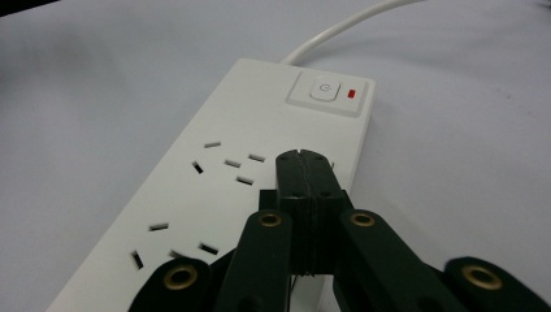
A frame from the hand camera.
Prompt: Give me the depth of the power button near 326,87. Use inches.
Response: around 5.8 in

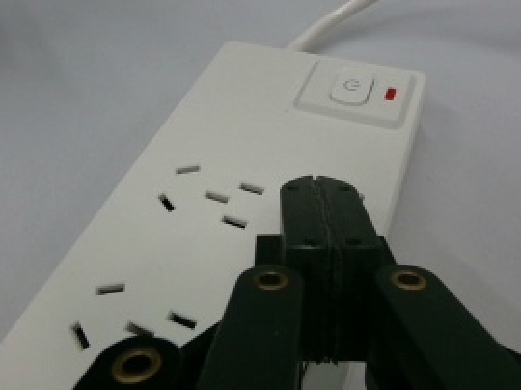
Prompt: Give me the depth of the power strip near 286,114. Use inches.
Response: around 5.8 in

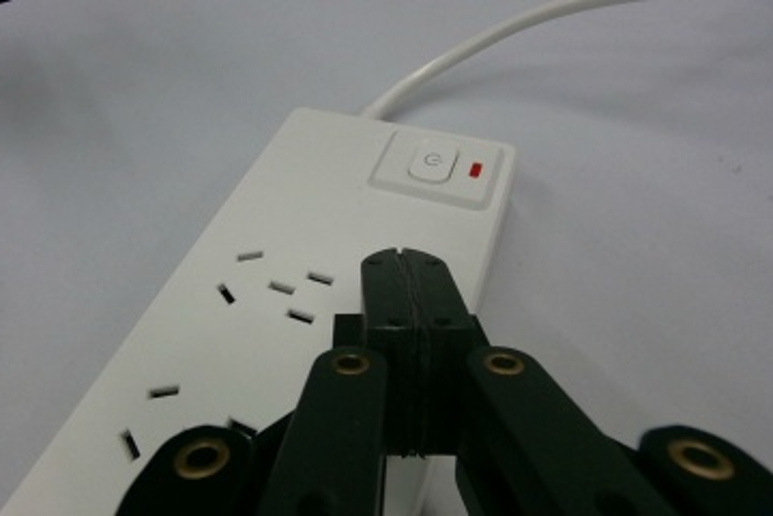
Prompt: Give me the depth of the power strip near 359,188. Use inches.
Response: around 5.9 in

